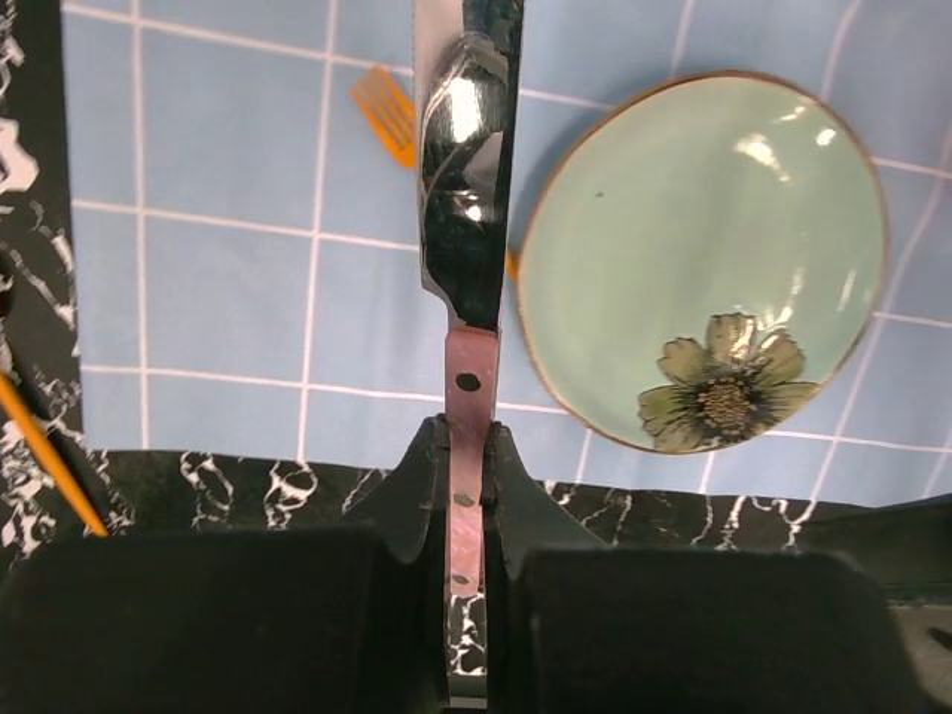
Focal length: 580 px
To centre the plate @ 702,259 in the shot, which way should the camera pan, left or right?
Right

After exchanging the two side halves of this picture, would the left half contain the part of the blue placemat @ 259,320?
No

